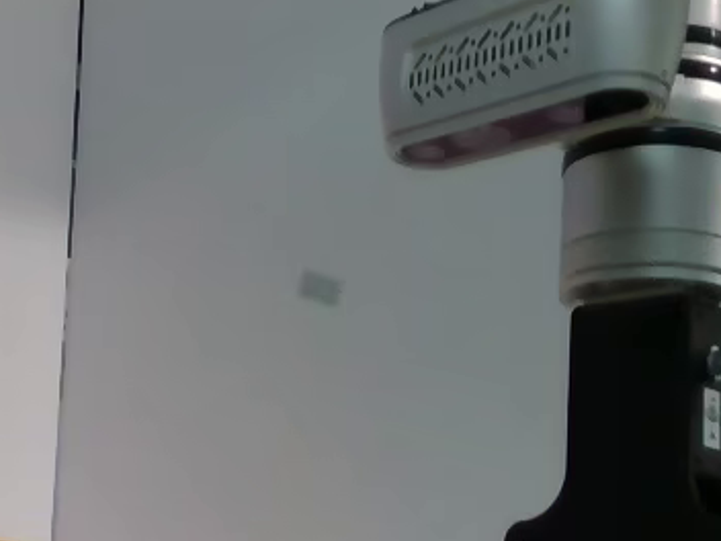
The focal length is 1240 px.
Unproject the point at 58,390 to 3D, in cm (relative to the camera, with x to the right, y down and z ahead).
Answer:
(-22.9, 9.1, 92.9)

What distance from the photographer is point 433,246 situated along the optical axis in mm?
897

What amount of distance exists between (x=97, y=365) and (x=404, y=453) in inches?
9.47

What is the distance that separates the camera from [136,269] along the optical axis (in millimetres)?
930

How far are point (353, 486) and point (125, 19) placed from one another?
15.33 inches

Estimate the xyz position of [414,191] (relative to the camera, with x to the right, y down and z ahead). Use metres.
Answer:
(0.038, -0.056, 0.901)

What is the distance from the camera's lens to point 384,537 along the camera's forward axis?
88.9 centimetres

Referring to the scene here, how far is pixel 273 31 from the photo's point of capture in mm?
923

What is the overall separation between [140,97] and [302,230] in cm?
16.2

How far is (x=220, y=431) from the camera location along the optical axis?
91.1 centimetres

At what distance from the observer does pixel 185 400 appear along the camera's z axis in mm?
917

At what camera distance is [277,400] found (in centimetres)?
90.6

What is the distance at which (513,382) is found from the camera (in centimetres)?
88.3

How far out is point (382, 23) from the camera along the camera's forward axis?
0.910 meters

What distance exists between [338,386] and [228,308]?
10.0 cm

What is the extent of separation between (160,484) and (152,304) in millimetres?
135

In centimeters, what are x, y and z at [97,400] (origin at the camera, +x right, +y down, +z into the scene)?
(-19.8, 9.8, 92.7)

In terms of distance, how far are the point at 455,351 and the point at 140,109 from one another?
0.298 metres
